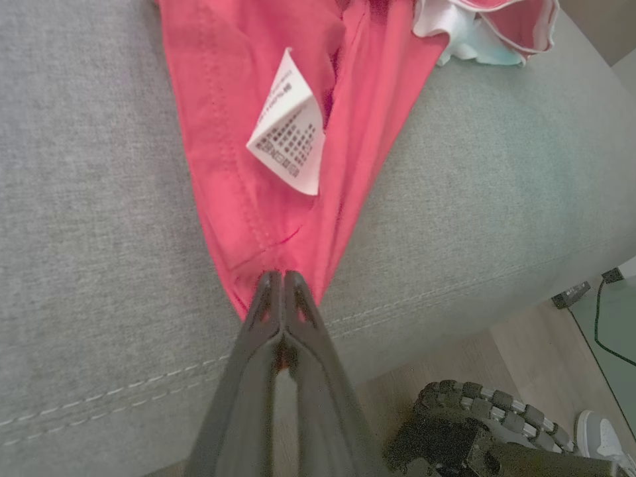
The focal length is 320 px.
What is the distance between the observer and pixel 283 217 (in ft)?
0.43

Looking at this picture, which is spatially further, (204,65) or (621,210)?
(621,210)

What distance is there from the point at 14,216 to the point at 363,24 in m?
0.18

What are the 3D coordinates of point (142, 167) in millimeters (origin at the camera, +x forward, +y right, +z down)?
(116, -66, -27)

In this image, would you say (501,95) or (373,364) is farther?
(501,95)

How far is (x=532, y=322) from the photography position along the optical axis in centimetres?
73.1

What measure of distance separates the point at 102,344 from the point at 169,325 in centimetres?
2.2

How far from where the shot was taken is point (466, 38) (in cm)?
23.2

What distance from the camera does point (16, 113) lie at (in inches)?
3.92

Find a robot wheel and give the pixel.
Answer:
(474, 424)

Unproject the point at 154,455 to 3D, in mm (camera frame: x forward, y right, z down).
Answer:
(107, -59, 79)

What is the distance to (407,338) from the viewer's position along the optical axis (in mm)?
168

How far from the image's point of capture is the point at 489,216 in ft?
0.71

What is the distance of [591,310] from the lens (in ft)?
2.66

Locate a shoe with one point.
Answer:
[605, 436]

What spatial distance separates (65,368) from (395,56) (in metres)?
0.20

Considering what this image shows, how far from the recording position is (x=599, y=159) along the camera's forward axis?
328mm

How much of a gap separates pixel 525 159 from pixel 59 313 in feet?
0.97

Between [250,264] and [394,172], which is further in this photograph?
[394,172]

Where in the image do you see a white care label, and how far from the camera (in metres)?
[287,132], 0.124 metres
